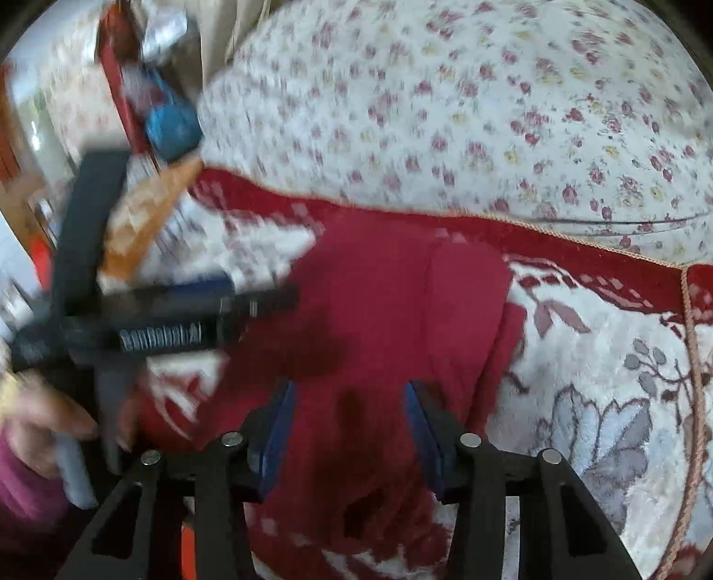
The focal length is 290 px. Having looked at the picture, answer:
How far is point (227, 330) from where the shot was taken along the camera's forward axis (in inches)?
4.19

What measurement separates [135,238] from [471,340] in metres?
0.599

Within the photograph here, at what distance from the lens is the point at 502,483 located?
0.052 meters

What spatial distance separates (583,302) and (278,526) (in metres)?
0.363

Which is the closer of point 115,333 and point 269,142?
point 115,333

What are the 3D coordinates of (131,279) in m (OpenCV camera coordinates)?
(-0.431, -0.029, 0.422)

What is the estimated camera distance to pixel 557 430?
15.5 cm

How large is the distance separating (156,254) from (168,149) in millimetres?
712

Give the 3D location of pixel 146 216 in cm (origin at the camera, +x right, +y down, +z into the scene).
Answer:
(-44.7, -16.7, 47.6)

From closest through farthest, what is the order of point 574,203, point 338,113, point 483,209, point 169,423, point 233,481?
1. point 233,481
2. point 169,423
3. point 574,203
4. point 483,209
5. point 338,113

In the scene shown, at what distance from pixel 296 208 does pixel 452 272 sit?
381mm

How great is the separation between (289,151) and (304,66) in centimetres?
21.8

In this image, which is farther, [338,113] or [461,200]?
[338,113]

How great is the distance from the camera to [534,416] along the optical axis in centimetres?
16.8

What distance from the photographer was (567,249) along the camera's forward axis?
32.7 cm

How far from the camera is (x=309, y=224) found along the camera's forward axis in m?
0.468

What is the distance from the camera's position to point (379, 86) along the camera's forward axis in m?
0.428

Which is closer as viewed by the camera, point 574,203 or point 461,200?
point 574,203

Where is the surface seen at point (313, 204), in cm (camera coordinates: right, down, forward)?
(-8.2, -16.6, 53.4)

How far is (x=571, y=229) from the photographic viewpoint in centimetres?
33.1

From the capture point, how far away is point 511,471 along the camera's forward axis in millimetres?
60

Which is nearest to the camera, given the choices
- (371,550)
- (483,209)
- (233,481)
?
(233,481)

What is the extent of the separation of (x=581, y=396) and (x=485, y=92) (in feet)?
1.448
